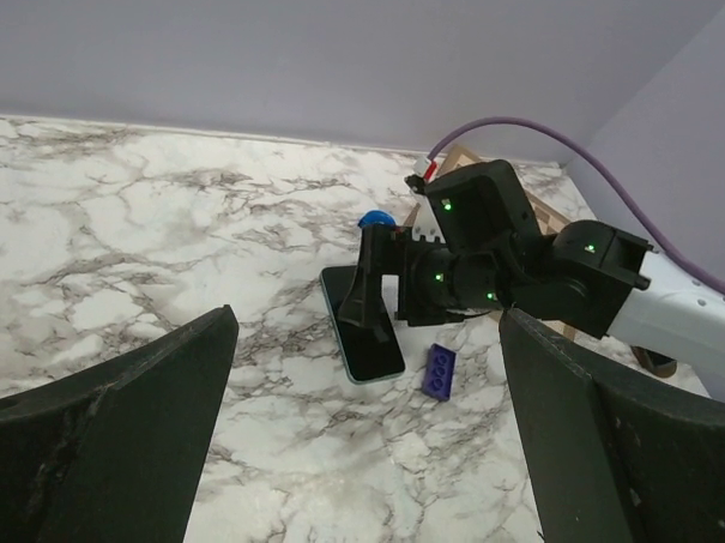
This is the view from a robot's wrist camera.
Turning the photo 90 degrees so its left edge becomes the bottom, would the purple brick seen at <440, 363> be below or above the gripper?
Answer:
above
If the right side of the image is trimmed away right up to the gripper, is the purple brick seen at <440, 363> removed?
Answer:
yes
